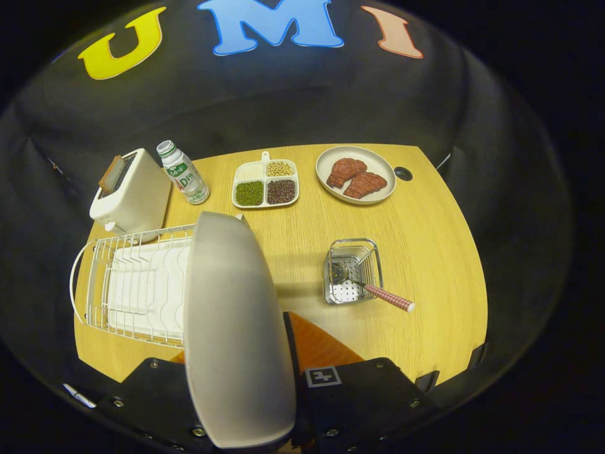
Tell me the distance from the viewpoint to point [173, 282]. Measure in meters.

~0.351 m.

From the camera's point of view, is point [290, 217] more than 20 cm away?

Yes.

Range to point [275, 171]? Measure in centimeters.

~51.1 cm.

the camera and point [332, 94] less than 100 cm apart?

Yes.

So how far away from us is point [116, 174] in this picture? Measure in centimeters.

~31.4 cm.

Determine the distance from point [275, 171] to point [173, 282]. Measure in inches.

~15.2 in.

